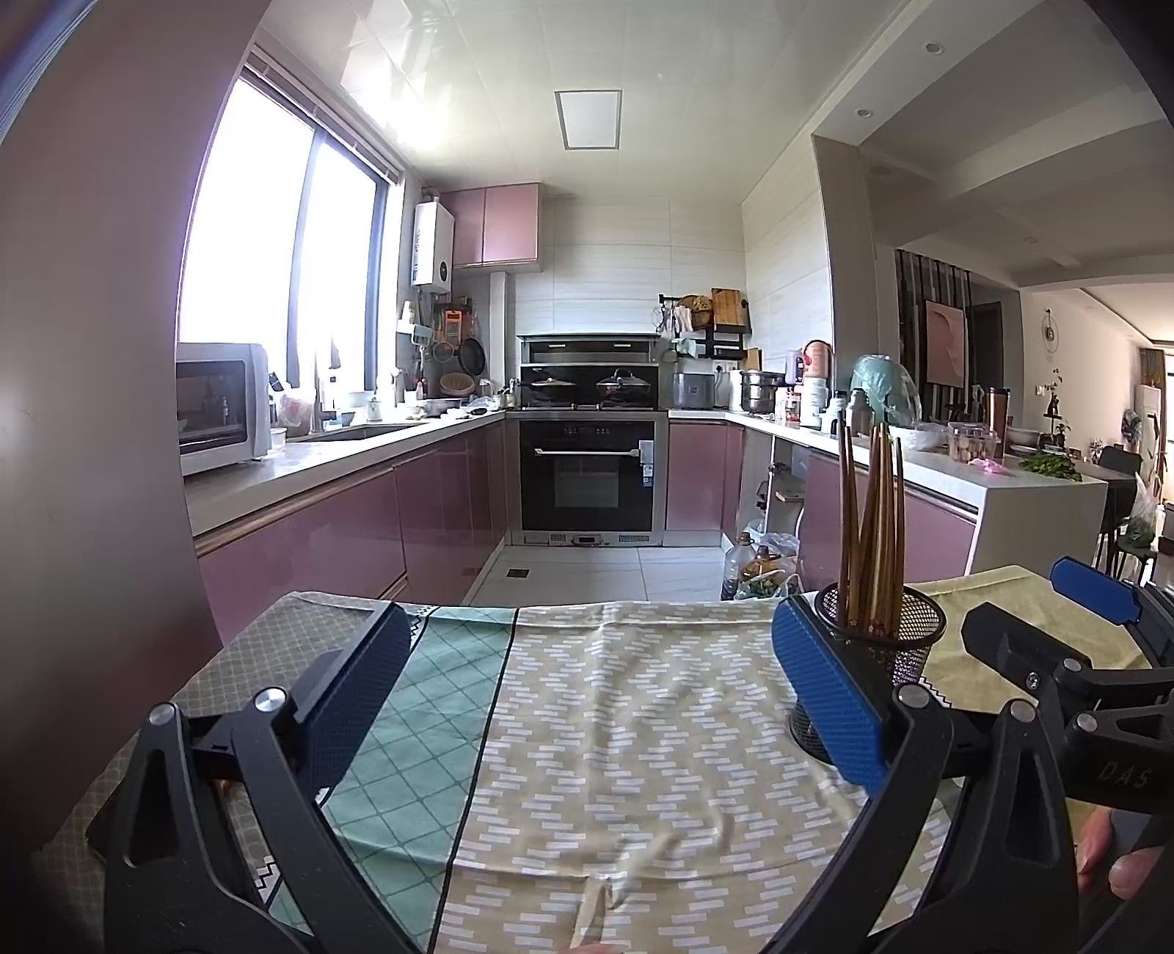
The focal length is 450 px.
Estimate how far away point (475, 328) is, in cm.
291.1
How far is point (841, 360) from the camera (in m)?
1.73
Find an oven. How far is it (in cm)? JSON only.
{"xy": [587, 476], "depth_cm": 256.3}
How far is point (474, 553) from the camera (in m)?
1.97
